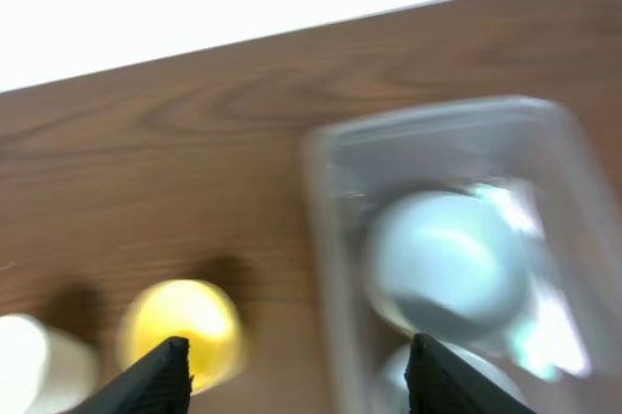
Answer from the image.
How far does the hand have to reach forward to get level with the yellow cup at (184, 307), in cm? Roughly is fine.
approx. 17 centimeters

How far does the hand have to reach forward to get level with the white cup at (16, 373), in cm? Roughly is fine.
approx. 13 centimeters

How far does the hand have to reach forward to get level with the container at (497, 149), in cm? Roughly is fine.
approx. 24 centimeters

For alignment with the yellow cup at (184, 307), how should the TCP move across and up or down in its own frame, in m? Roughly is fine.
0.08 meters to the left; 0.12 meters down

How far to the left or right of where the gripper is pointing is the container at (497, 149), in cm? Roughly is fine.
17 centimeters to the right

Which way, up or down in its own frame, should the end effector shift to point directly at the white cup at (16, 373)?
down

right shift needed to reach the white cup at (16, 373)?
no

